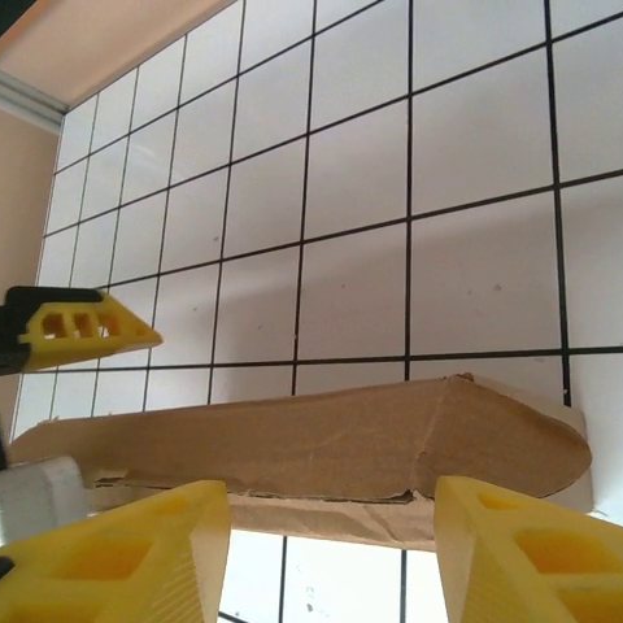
How big is the sideways gap from the hand to the cardboard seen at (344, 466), and which way? Tell me briefly.
=> Just about 0.5 cm to the right.
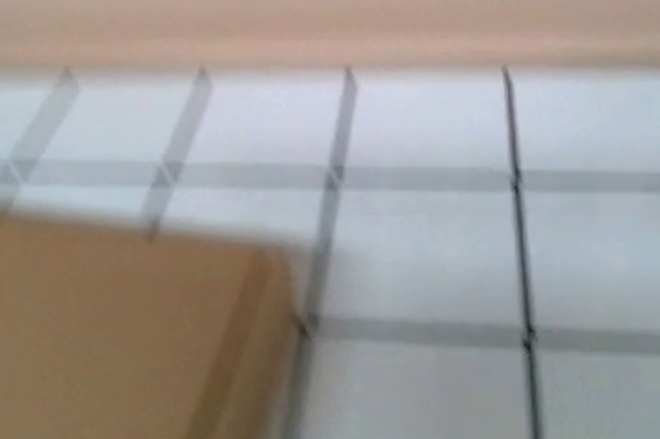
How big is the sideways gap from the hand to the cardboard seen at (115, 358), and which way? Tell me briefly.
=> Just about 7.8 cm to the left.
